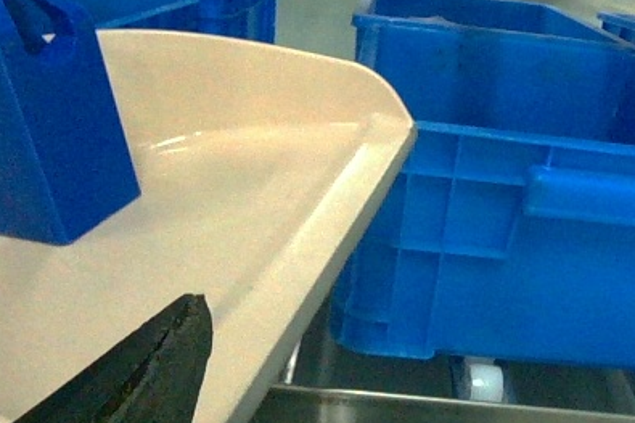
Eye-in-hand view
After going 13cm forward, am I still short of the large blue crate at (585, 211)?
yes

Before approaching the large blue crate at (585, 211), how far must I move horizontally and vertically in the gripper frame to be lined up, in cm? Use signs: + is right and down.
[9.8, 12.3]

